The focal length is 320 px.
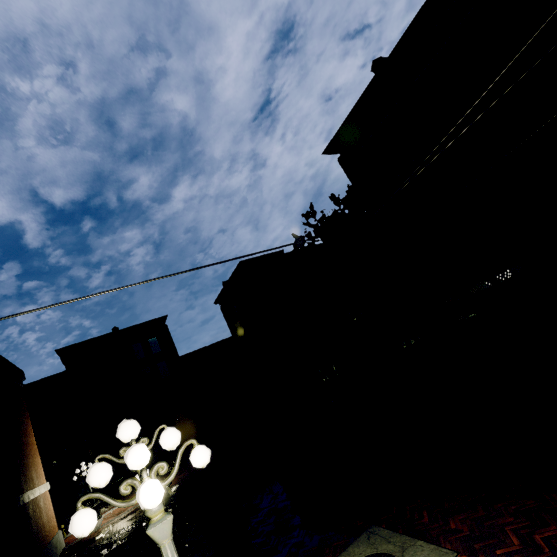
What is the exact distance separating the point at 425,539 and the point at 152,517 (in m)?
4.88

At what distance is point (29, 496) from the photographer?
14022 millimetres

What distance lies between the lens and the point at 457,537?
520cm

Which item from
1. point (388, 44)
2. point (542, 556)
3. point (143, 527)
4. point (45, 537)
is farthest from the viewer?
point (388, 44)

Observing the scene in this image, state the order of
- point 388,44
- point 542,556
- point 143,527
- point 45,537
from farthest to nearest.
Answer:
point 388,44, point 45,537, point 143,527, point 542,556

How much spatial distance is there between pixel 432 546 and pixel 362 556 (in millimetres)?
1285

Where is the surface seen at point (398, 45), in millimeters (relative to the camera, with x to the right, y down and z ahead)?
(5847, -11427, 16507)

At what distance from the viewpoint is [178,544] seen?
385 inches

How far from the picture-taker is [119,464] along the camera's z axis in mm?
29934

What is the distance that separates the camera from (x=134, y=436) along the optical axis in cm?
345

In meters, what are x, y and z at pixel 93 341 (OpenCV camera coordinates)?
(-20.03, 6.88, 33.34)

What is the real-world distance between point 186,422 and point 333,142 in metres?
30.8

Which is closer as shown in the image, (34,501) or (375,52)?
(34,501)

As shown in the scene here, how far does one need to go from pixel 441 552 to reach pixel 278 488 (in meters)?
7.19

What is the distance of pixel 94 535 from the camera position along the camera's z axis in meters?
16.1

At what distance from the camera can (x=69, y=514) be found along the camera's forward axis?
28754 mm

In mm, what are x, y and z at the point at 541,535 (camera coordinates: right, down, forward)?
(3688, 3636, 4565)

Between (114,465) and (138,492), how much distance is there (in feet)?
114

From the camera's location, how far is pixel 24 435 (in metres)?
16.6

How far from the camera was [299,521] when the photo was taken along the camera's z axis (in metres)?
8.02

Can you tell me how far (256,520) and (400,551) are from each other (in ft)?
17.5

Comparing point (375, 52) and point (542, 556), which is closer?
point (542, 556)
